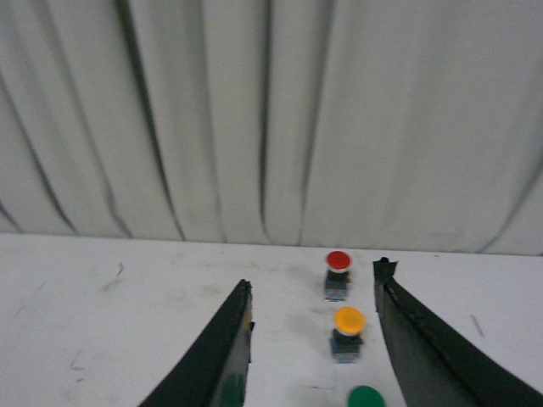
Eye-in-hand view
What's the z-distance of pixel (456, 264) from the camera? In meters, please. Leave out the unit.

0.588

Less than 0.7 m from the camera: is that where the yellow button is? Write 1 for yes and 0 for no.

1

